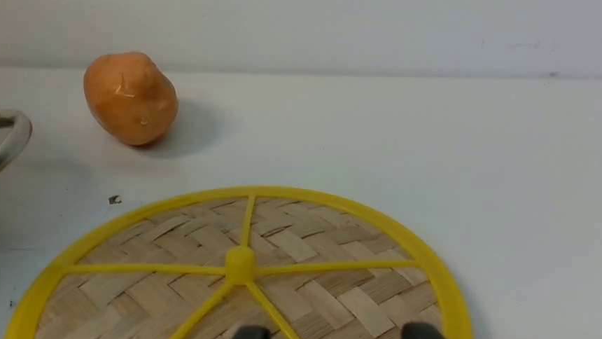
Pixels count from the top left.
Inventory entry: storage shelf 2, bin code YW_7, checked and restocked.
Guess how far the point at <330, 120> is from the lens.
about 50.3cm

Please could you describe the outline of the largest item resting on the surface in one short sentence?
It has a round outline, partly cut off by the edge of the photo.

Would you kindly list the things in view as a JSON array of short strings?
["lumpy orange object", "woven disc with yellow rim and spokes", "partly visible grey object with a curved rim"]

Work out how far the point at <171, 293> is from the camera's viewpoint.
about 31.2cm

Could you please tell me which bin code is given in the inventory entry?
Bin code YW_7

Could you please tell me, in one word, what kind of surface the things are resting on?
Table

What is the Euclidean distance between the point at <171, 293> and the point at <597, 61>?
about 43.2cm

